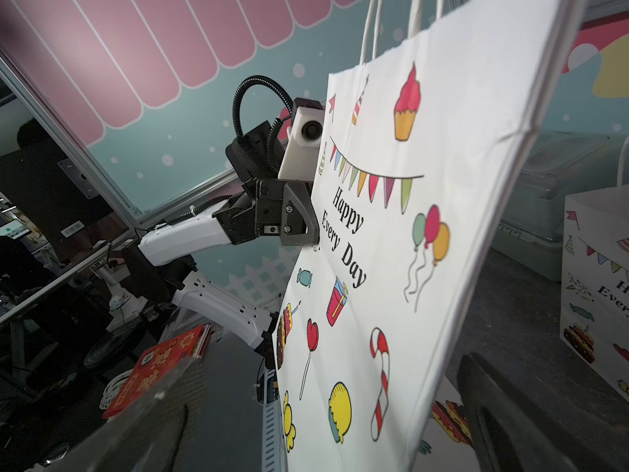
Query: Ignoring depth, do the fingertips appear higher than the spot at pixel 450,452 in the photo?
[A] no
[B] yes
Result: [B]
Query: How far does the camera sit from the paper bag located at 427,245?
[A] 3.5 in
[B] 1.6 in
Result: [A]
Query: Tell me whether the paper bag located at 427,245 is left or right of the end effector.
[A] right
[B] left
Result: [A]
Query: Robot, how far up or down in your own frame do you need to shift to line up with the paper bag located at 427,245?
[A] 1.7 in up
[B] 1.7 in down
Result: [A]
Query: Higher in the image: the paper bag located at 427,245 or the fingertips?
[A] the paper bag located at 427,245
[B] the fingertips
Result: [A]
